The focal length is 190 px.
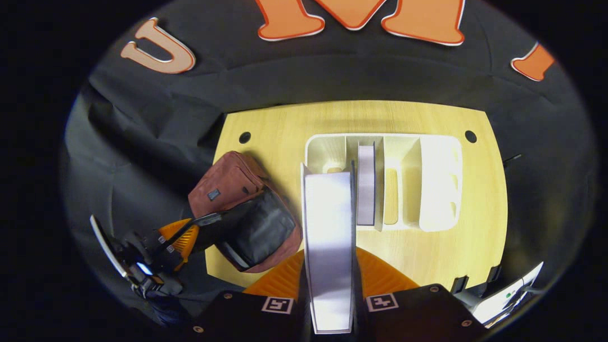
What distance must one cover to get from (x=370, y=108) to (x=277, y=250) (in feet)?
1.782

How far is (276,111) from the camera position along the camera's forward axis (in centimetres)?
61.5

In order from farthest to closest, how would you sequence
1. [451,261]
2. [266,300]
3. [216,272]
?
[216,272] → [451,261] → [266,300]

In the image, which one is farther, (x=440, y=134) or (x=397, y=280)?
(x=440, y=134)

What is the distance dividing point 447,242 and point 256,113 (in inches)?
30.82

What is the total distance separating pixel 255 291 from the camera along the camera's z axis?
80mm

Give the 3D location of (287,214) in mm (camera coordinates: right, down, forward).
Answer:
(-44, 125, 462)

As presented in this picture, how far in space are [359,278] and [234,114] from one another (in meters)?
0.740

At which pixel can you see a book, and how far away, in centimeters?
[328, 238], 11.7 centimeters

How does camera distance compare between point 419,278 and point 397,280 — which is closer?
point 397,280

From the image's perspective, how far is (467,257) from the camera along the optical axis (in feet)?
1.058

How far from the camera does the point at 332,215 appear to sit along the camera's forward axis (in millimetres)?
120

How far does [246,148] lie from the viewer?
609 mm

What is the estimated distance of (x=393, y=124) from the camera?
497 millimetres

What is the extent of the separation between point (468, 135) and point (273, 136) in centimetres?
65.2

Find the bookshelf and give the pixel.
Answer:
(441,181)

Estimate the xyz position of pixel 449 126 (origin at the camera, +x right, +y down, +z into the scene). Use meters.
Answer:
(0.453, -0.175, 0.440)

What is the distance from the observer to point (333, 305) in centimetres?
10.5

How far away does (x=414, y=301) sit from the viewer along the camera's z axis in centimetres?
5.2
